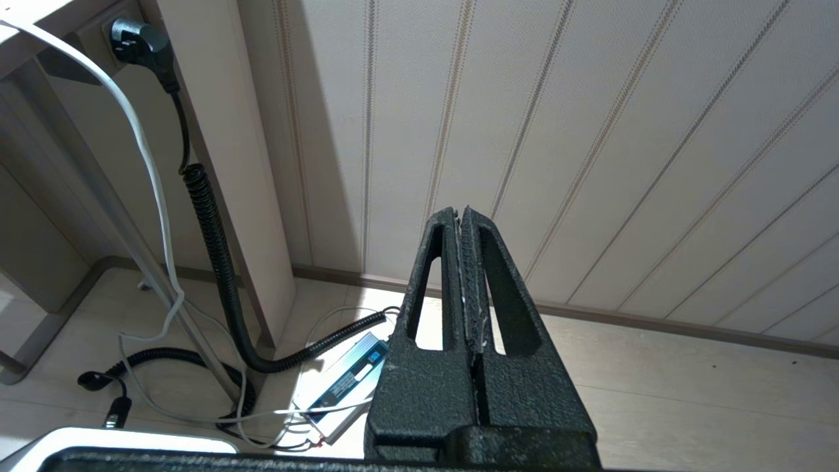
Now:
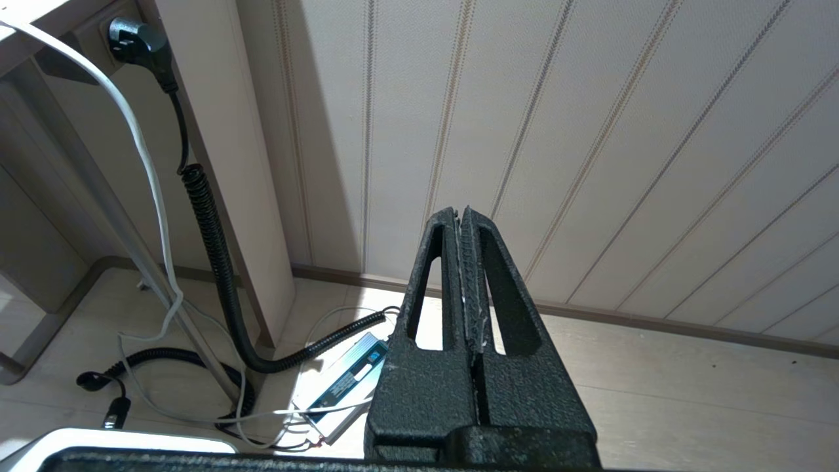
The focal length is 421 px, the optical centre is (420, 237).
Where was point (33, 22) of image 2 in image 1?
[36, 23]
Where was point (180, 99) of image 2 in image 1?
[182, 99]
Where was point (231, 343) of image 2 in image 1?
[231, 343]
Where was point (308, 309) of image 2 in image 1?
[308, 309]
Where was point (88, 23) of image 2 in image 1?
[90, 23]
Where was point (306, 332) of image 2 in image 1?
[306, 332]
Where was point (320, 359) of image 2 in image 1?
[320, 359]
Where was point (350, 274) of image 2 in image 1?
[350, 274]
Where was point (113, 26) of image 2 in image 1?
[115, 27]
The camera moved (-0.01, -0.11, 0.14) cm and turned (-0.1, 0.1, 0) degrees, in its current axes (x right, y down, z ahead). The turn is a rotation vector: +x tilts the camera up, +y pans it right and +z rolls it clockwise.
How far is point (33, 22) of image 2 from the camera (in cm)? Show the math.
Same point in image 1: (36, 23)
Lens distortion: small
Corrected for the turn = (36, 23) rotated by (0.1, -0.1, 0) degrees = (34, 22)
Parallax in x = 34 - 33 = 1 px, too small to triangulate
Depth ≈ 27.8 cm
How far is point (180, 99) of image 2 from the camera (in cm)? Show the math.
Same point in image 1: (182, 99)
Lens distortion: small
Corrected for the turn = (182, 99) rotated by (0.1, -0.1, 0) degrees = (181, 98)
Parallax in x = 181 - 180 = 1 px, too small to triangulate
Depth ≈ 43.6 cm
